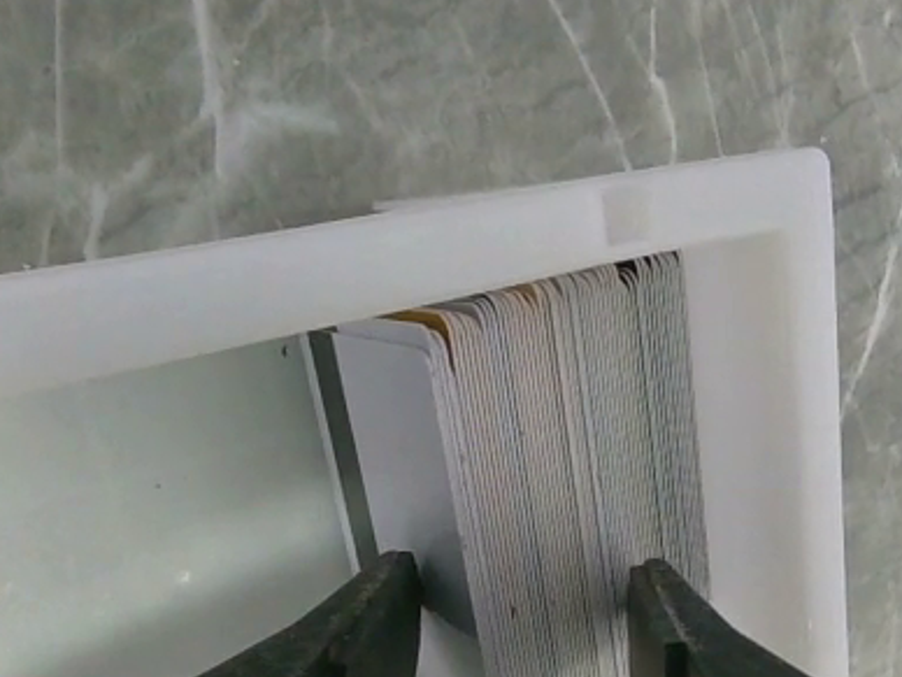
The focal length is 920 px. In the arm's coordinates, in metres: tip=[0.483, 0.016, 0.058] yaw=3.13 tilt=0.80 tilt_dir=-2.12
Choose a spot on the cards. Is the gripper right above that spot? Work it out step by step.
Cards: pixel (566, 517)
Where the gripper would land: (540, 566)
Gap right in the image: about 0.004 m
Gap up in the image: about 0.009 m
Image right, in the arm's axes = (cos(yaw), sin(yaw)) = (cos(3.13), sin(3.13)) = (-1.000, 0.012)
Image up, in the arm's axes = (-sin(yaw), cos(yaw)) = (-0.012, -1.000)
Move = gap right * image right + gap up * image up = 0.004 * (-1.000, 0.012) + 0.009 * (-0.012, -1.000) = (-0.004, -0.009) m
Goal = tip + move = (0.483, 0.016) + (-0.004, -0.009) = (0.479, 0.007) m
Length of the move = sqrt((-0.004)^2 + (-0.009)^2) = 0.010 m
Lined up (within 0.02 m)? 0.010 < 0.02, so yes
